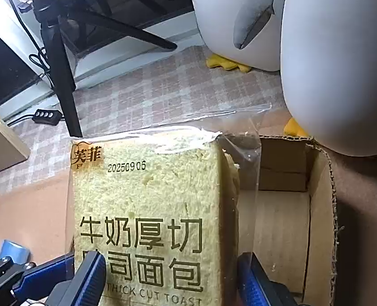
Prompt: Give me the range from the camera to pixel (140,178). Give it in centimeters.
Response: 11.1 centimeters

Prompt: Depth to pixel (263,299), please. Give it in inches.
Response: 3.2 inches

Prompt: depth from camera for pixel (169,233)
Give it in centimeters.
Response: 10.1 centimeters

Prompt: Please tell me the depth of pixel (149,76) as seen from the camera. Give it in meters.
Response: 0.335 meters

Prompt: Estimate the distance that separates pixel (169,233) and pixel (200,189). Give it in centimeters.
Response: 2.1 centimeters

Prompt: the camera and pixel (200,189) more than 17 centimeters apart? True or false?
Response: false

